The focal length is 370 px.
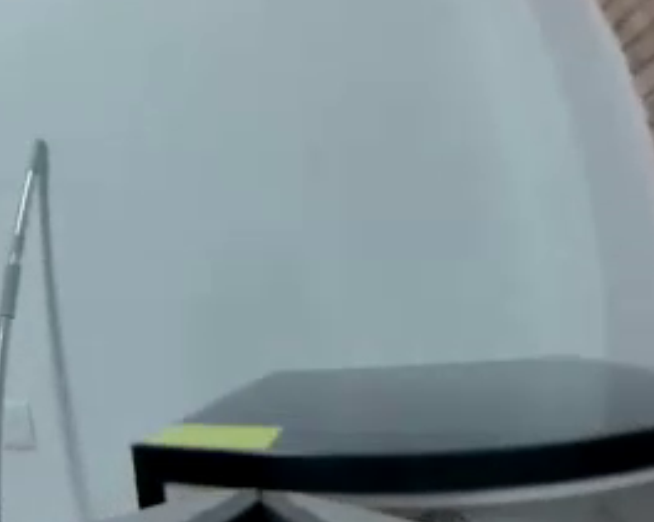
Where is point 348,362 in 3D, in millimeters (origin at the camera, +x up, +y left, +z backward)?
(-170, -38, -617)

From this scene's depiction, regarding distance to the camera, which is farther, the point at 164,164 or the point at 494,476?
the point at 164,164

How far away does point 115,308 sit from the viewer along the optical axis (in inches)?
23.68

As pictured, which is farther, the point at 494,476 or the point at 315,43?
the point at 315,43

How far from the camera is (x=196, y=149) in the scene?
2.200 feet

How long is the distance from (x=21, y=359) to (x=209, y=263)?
43.4cm

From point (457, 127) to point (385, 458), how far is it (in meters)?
0.710

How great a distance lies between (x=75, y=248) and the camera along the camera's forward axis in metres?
0.614

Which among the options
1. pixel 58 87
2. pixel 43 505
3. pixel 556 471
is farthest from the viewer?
pixel 58 87

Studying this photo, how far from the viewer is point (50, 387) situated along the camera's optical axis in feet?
1.843

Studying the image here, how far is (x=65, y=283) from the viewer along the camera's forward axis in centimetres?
60.0

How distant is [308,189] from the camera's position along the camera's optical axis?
26.53 inches

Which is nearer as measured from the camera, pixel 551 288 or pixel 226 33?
pixel 551 288

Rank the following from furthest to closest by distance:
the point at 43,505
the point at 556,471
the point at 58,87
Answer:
the point at 58,87
the point at 43,505
the point at 556,471

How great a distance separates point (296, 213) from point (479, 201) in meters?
0.347

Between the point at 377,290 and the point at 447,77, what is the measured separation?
0.481m

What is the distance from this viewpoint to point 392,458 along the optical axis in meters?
0.168

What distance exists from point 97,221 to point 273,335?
1.317ft

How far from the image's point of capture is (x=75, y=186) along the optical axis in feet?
2.083

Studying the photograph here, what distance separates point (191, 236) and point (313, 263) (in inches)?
8.77

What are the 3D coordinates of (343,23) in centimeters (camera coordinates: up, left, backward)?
(51.9, -4.7, -76.1)

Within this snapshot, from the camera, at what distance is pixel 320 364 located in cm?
61.2

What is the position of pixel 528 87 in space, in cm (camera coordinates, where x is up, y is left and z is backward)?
(35.2, -41.3, -70.4)
